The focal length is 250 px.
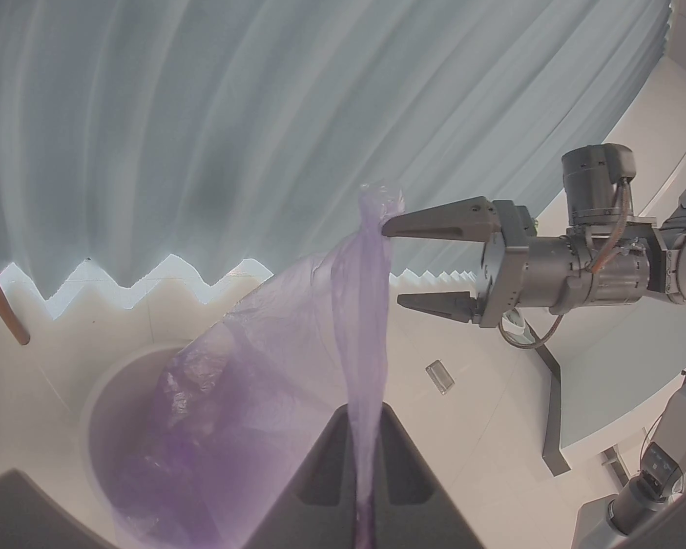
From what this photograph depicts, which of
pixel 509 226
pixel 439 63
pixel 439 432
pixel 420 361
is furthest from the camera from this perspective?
pixel 420 361

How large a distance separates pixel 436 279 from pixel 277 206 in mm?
1050

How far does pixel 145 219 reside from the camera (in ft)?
1.265

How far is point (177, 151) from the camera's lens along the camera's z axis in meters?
0.364

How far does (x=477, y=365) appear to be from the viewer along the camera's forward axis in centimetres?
100.5

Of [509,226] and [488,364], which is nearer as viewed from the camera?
[509,226]

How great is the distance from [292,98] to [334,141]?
17.1 cm

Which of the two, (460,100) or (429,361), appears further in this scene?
(429,361)

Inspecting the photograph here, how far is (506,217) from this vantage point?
0.136m

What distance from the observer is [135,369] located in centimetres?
22.3

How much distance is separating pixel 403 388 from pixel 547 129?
3.617 ft

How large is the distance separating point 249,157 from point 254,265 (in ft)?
1.283

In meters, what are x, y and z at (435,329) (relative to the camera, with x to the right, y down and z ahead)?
(0.397, 0.238, 1.037)

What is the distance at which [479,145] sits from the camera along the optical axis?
2.154 ft

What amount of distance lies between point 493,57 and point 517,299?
0.640m

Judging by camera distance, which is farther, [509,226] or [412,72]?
[412,72]

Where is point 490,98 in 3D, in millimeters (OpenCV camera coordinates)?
(385, -469, 522)

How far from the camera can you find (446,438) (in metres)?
0.644

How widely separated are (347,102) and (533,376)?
1.706 meters

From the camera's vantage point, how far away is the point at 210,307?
577mm

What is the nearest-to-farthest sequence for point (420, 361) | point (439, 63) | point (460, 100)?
point (439, 63)
point (460, 100)
point (420, 361)

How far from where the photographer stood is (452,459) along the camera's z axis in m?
0.595

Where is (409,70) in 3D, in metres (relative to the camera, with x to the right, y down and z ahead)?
(0.127, -0.403, 0.403)
